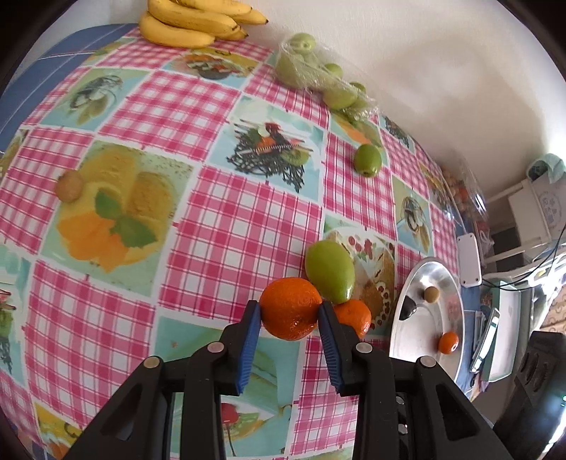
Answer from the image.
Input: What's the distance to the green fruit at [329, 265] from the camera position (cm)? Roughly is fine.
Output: 16 centimetres
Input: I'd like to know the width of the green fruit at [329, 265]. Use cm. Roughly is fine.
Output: 4 centimetres
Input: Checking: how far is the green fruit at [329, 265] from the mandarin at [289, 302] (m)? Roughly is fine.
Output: 0.06 metres
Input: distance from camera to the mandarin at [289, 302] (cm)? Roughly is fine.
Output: 11 centimetres
